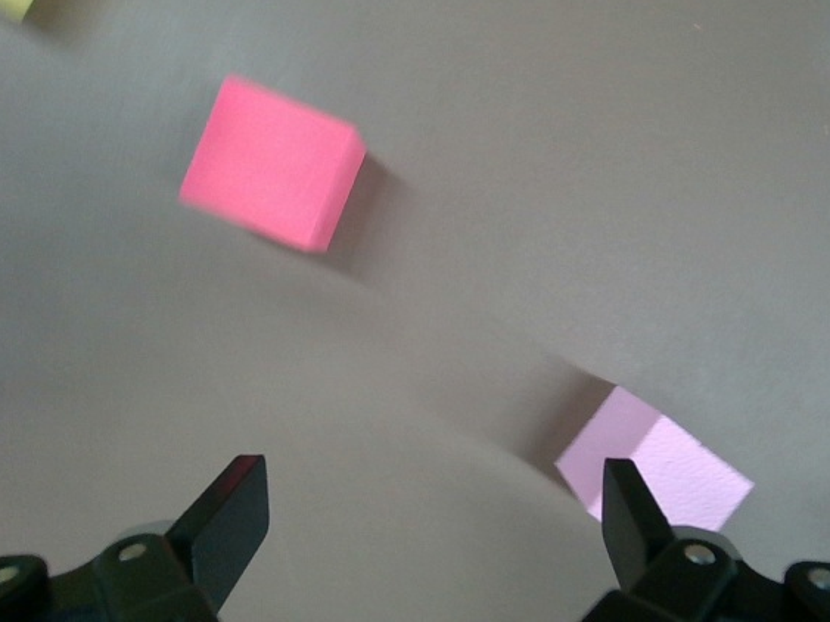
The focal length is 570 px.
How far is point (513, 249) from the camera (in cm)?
32.8
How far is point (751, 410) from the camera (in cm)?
34.4
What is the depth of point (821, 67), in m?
0.337
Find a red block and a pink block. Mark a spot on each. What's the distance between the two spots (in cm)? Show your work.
Red block: at (276, 180), depth ≈ 25.8 cm
Pink block: at (658, 467), depth ≈ 27.7 cm
Gap in the image plane ≈ 22.5 cm
Depth gap = 27.7 − 25.8 = 1.9 cm
Total distance = √(gap in the image plane² + depth gap²) = √(22.5² + 1.9²) = 22.6 cm
